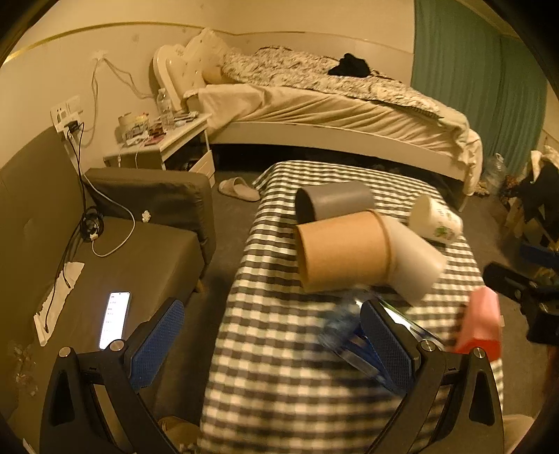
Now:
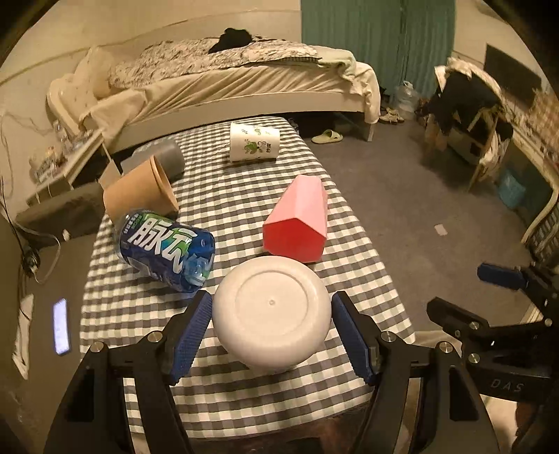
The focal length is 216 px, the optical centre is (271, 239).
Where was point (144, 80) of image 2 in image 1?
[263, 80]
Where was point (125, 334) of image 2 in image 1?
[298, 426]
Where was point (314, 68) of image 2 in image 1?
[433, 125]
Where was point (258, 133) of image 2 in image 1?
[449, 218]
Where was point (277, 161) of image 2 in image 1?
[447, 248]
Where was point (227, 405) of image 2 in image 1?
out of view
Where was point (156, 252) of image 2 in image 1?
hidden
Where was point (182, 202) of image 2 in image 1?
hidden
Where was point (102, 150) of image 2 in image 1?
[202, 136]
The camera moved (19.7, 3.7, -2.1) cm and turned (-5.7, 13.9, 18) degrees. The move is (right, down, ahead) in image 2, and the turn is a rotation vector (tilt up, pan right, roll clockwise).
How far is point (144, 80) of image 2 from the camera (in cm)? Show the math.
In image 1: (263, 80)
Lens distortion: too large to triangulate
Depth by eye ≈ 87.0 cm
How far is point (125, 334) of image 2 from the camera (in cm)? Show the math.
In image 1: (298, 426)
Lens distortion: too large to triangulate
Depth by eye ≈ 18.0 cm
